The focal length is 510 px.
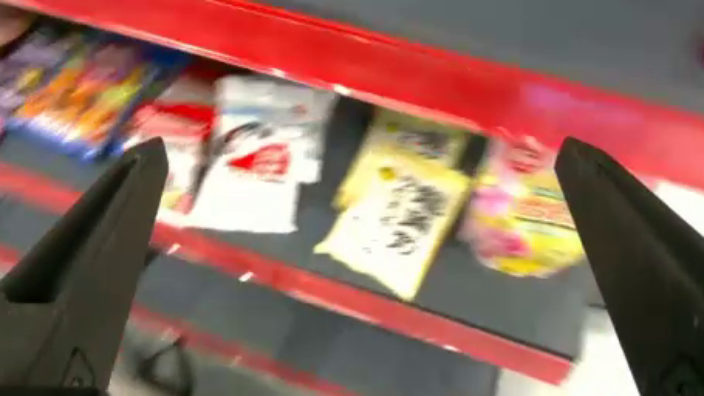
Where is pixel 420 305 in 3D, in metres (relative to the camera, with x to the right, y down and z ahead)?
(0.083, 0.132, 0.639)

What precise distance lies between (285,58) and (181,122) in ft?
1.485

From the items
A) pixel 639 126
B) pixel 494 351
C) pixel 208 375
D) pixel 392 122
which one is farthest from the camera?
pixel 208 375

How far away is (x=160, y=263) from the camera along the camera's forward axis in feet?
3.438

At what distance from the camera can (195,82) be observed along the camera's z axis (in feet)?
2.557

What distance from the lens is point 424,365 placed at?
0.997 m

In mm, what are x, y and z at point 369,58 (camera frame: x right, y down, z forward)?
(10, -78, 284)

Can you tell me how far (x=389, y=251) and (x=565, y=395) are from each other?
68.1cm

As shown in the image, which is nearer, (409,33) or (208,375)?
(409,33)

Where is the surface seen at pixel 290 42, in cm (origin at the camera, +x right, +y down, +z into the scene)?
(-3.6, -9.0, 29.2)

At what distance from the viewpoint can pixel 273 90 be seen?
716 millimetres

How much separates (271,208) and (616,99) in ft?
1.570

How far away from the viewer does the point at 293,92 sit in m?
0.718

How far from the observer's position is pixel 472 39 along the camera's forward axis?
0.275 meters

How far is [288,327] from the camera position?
3.322ft

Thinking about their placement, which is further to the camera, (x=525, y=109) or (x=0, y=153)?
(x=0, y=153)

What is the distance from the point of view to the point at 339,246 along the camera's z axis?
652 millimetres

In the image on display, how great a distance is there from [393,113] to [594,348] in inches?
29.24

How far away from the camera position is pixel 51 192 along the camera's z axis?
71.5 cm

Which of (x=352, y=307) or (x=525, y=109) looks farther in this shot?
(x=352, y=307)

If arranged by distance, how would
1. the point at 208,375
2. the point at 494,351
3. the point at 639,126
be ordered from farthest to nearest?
1. the point at 208,375
2. the point at 494,351
3. the point at 639,126

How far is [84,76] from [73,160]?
0.453 ft

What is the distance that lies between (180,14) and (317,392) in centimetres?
93.2
